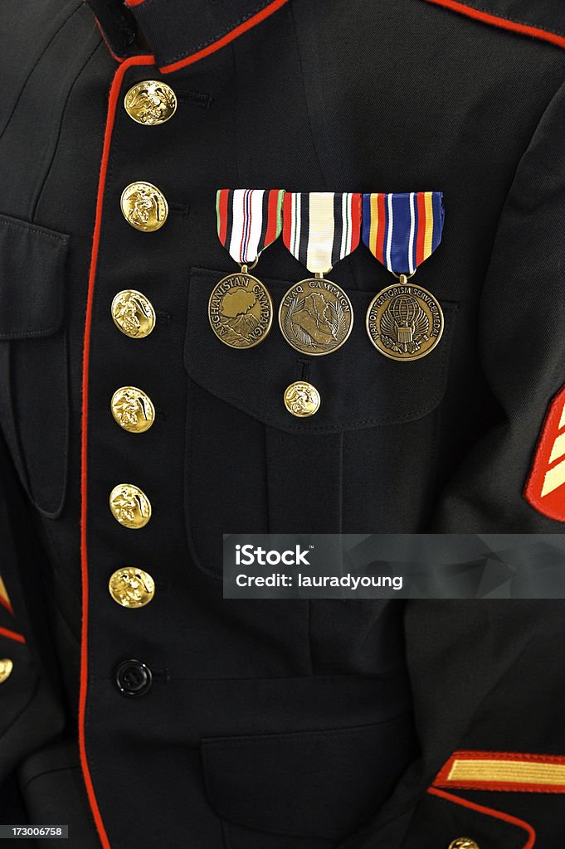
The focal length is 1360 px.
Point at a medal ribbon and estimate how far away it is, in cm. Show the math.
Pixel: (402, 227)
Opposite edges: (372, 252), (443, 196)
Span in the image = √((443 - 372)² + (252 - 196)²) = 90 px
True span ≈ 3.9 cm
Distance from the camera = focal length × true span / span in the image = 1360 × 3.9 / 90 = 58.9 cm
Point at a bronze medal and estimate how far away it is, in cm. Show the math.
Pixel: (404, 322)
Opposite edges: (400, 276), (412, 359)
Span in the image = √((412 - 400)² + (359 - 276)²) = 84 px
True span ≈ 3.7 cm
Distance from the camera = focal length × true span / span in the image = 1360 × 3.7 / 84 = 59.9 cm
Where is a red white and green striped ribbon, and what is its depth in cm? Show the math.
Pixel: (321, 227)
Opposite edges: (296, 258), (349, 191)
Span in the image = √((349 - 296)² + (258 - 191)²) = 85 px
True span ≈ 3.7 cm
Distance from the camera = focal length × true span / span in the image = 1360 × 3.7 / 85 = 59.2 cm
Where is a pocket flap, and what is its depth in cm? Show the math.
Pixel: (333, 373)
Opposite edges: (185, 347), (443, 393)
Span in the image = √((443 - 185)² + (393 - 347)²) = 262 px
True span ≈ 11.7 cm
Distance from the camera = focal length × true span / span in the image = 1360 × 11.7 / 262 = 60.7 cm
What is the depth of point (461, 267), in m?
0.591
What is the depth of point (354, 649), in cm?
65.2
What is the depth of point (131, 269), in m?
0.610
